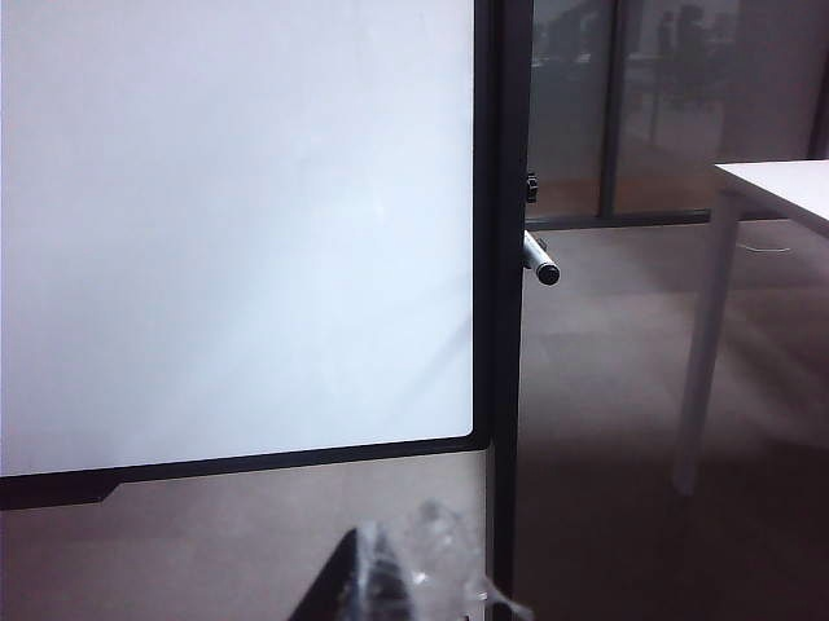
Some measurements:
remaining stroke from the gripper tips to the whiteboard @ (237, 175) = 34.8 cm
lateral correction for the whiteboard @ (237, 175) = Left
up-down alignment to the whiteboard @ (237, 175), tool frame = Down by 5.9 cm
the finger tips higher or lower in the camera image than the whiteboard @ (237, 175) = Lower
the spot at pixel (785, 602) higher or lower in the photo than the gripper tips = Lower
